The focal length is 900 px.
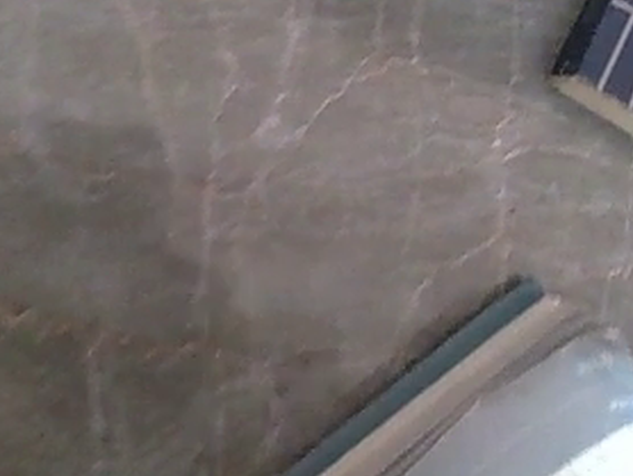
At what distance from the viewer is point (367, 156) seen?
13.3 cm

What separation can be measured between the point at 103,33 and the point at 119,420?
5.4cm

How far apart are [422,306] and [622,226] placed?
1.41 inches

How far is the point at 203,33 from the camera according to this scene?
126mm

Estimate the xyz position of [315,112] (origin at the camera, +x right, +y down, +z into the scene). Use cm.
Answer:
(0.0, -1.8, 13.1)

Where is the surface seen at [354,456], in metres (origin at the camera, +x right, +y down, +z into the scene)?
(0.005, 0.033, 0.135)

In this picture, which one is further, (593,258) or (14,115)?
(593,258)

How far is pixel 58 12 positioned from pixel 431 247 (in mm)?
64

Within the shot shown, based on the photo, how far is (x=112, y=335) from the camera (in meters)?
0.12

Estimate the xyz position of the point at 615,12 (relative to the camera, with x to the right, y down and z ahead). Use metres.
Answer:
(0.044, -0.033, 0.135)

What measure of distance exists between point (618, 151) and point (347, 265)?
48 mm

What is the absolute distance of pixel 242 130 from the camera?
128mm

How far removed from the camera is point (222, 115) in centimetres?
12.7

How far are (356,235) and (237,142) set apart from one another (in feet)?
0.07

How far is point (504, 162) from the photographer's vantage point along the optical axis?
0.14 metres

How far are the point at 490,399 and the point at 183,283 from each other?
4.9cm

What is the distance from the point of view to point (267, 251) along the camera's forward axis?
13.0 cm

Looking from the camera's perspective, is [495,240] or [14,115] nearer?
[14,115]

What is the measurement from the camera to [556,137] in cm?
14.2

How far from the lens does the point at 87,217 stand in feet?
0.40
